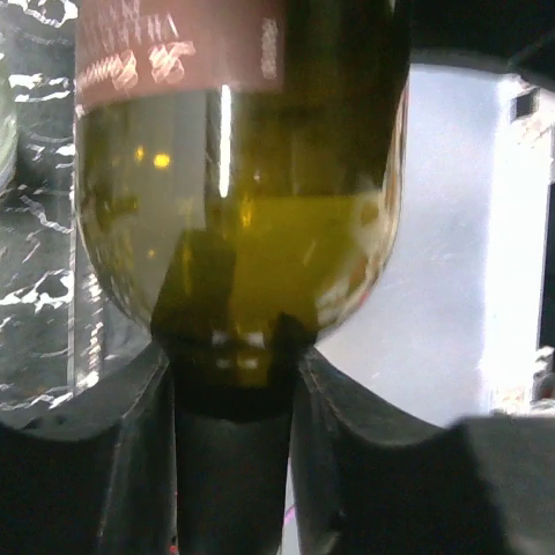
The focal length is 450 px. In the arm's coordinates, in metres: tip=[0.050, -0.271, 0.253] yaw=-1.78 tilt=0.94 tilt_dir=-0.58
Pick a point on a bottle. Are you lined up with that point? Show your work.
Bottle: at (242, 121)
Spot straight below the gripper: (102, 295)
Error right in the picture ≈ -0.031 m (measured in the arm's xy plane; from this camera angle, the point appears right of the landing spot)
Error up in the picture ≈ 0.048 m
Picture right, in the arm's axes = (cos(yaw), sin(yaw)) = (cos(-1.78), sin(-1.78)) = (-0.208, -0.978)
Picture up, in the arm's axes = (-sin(yaw), cos(yaw)) = (0.978, -0.208)
Move = error right × picture right + error up × picture up = -0.031 × (-0.208, -0.978) + 0.048 × (0.978, -0.208) = (0.053, 0.020) m
Goal = tip + move = (0.050, -0.271) + (0.053, 0.020) = (0.103, -0.251) m
Distance to move = √(0.053² + 0.020²) = 0.057 m
Lined up (within 0.02 m)? 0.057 ≥ 0.02, so no
